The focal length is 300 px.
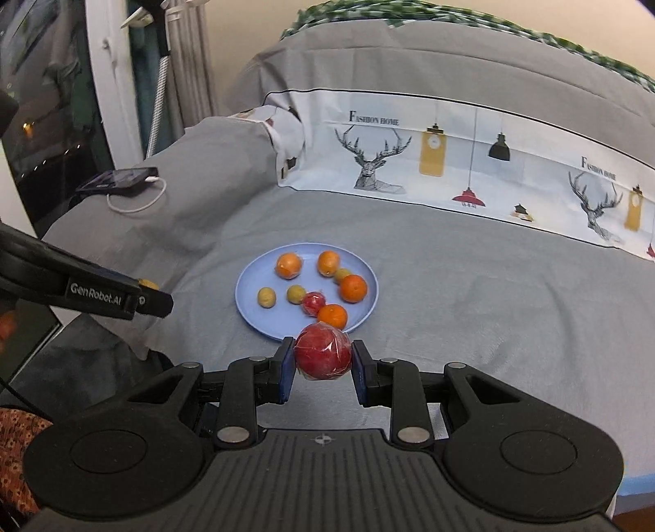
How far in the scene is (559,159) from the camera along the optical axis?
0.553 metres

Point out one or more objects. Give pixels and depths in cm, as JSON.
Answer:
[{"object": "red fruit", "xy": [324, 356], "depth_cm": 12.7}]

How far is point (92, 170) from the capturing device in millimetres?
1695

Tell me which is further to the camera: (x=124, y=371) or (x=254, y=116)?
(x=254, y=116)

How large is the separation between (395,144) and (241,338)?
1.944 ft

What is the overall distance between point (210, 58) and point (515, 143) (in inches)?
43.77

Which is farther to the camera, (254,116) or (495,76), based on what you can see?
(254,116)

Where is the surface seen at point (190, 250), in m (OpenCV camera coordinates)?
(-0.222, -0.041, 0.473)

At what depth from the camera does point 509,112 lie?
22.04 inches

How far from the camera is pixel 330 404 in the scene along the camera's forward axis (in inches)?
12.38

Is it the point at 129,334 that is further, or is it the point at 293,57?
the point at 293,57

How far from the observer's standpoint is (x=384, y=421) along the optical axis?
295 mm

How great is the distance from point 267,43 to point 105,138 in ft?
2.382

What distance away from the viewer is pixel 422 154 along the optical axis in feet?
2.265

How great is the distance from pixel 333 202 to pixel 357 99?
0.966ft

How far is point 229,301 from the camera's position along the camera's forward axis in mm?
435

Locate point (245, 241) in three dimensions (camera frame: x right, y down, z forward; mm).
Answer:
(-145, -62, 549)

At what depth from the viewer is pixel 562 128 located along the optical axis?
516 millimetres
